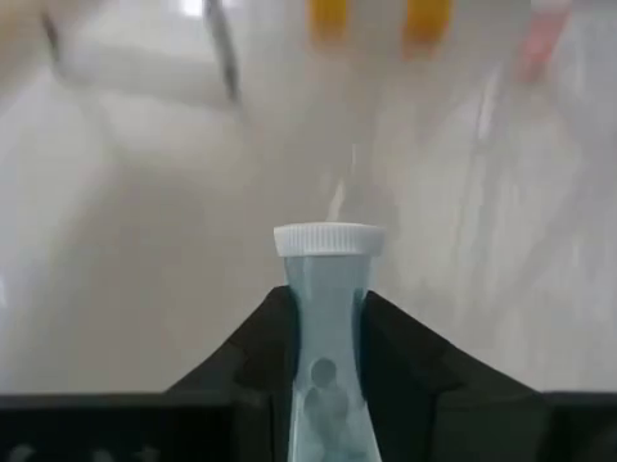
Depth to pixel (584, 438), please.
around 37 millimeters
Tell me the distance from the camera to the pale blue bottle located at (325, 336).
around 96 millimeters
Which has the larger depth value, pixel (514, 298) or pixel (440, 143)?
pixel (440, 143)
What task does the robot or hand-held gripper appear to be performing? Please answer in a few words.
Holding a bottle
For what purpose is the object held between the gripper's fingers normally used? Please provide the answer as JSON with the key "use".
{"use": "holding liquid"}
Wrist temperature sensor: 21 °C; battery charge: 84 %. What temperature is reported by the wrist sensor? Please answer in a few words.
21 °C
Which of the two, pixel (463, 367) or the spot located at (328, 240), is further from the camera?
the spot located at (328, 240)
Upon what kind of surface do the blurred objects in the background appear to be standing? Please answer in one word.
Table
